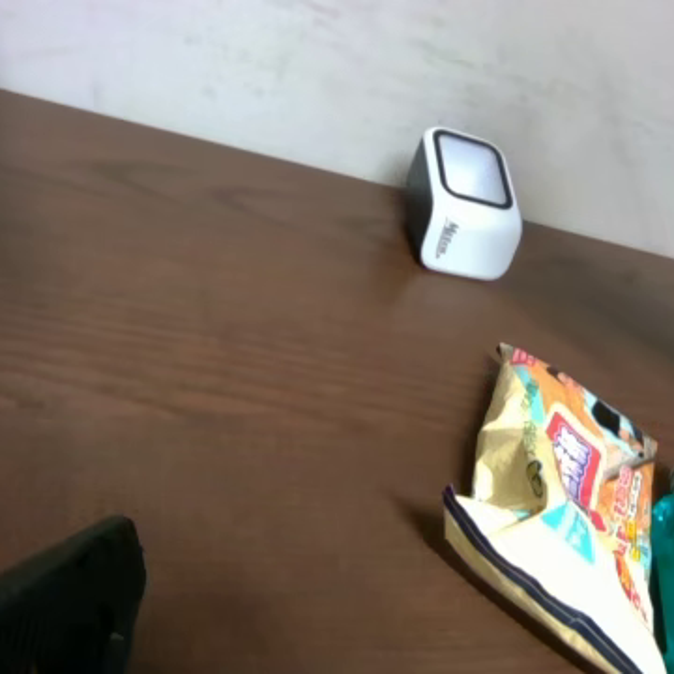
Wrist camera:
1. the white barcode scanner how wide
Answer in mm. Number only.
107
